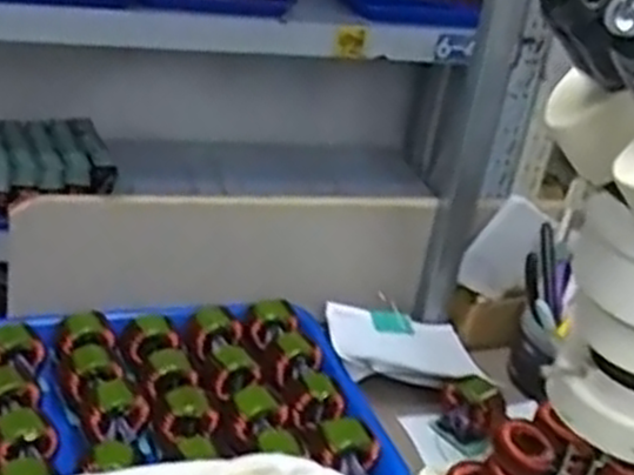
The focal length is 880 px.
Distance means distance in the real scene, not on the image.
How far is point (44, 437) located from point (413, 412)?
12.35 inches

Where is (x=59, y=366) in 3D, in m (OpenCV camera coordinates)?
(-0.203, 0.102, 0.685)

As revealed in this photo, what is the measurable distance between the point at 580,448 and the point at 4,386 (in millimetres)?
407

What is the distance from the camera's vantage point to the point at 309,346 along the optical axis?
747 mm

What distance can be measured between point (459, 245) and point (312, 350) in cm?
19.6

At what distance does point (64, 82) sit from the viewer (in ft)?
5.190

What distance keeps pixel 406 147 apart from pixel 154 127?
56.9 centimetres

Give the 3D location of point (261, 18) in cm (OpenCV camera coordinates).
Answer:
(-8.8, -34.7, 139.7)

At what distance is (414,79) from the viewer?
6.194 feet

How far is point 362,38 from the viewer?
4.657ft

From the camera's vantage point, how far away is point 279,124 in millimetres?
1925

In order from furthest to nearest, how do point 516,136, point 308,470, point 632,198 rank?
point 516,136 → point 308,470 → point 632,198

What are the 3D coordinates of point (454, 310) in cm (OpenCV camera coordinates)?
(13.2, 7.1, 86.5)

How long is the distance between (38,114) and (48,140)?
0.277 ft

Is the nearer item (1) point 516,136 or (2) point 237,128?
(1) point 516,136

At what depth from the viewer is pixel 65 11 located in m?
1.315

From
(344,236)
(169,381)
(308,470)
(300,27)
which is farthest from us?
(300,27)

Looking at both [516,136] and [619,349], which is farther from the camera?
[516,136]

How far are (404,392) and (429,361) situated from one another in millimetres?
52

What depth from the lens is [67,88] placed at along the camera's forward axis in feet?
5.288

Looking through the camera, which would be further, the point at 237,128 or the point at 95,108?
the point at 237,128

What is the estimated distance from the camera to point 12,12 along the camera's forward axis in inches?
50.97

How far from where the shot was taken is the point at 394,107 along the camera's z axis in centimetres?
194.7
